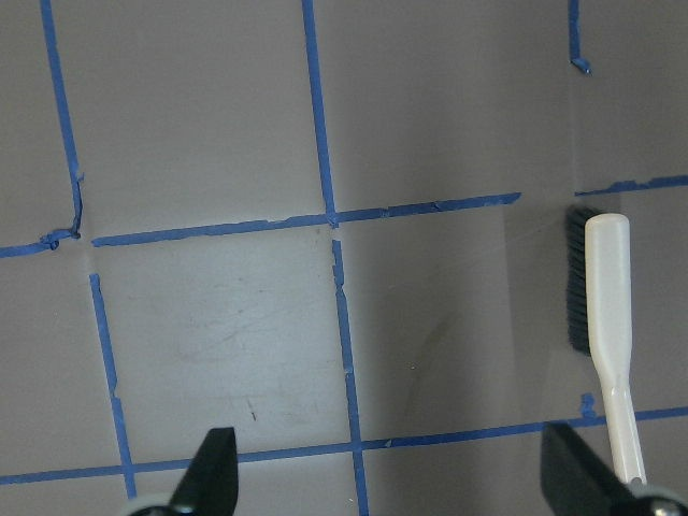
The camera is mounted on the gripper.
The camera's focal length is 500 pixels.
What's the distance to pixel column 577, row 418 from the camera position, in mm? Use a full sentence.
The camera is separated from pixel column 577, row 418 by 517 millimetres.
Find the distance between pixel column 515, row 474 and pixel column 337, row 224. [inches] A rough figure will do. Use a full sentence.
The real-world distance between pixel column 515, row 474 and pixel column 337, row 224 is approximately 13 inches.
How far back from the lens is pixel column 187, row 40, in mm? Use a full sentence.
From the viewpoint of this photo, pixel column 187, row 40 is 462 millimetres away.
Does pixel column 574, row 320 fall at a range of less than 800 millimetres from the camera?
Yes.
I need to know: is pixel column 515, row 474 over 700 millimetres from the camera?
No.
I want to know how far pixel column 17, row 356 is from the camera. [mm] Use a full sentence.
Seen from the camera, pixel column 17, row 356 lies at a depth of 503 millimetres.
